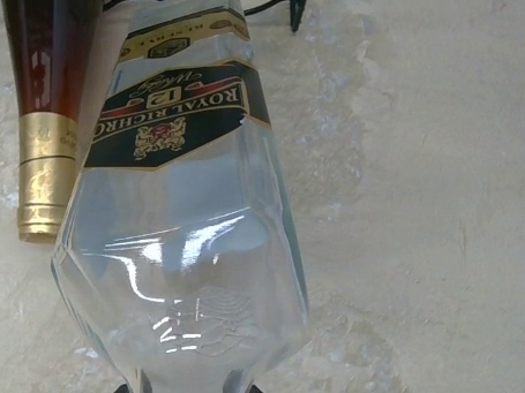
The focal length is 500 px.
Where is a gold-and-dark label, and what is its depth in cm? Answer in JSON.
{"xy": [179, 110], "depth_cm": 15.5}
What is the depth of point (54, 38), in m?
0.251
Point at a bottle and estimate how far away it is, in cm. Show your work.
Pixel: (179, 271)
Edge pixels: (60, 235), (284, 185)
Size in the image = √((284 − 60)² + (235 − 185)²) = 230 px
Real size ≈ 6.6 cm
Distance = focal length × real size ÷ size in the image = 500 × 6.6 ÷ 230 = 14.3 cm
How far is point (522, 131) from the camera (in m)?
0.299
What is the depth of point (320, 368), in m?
0.283
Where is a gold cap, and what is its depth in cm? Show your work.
Pixel: (46, 129)
Edge pixels: (46, 242), (49, 113)
Size in the image = √((49 − 46)² + (242 − 113)²) = 129 px
Real size ≈ 6.5 cm
Distance = focal length × real size ÷ size in the image = 500 × 6.5 ÷ 129 = 25.2 cm
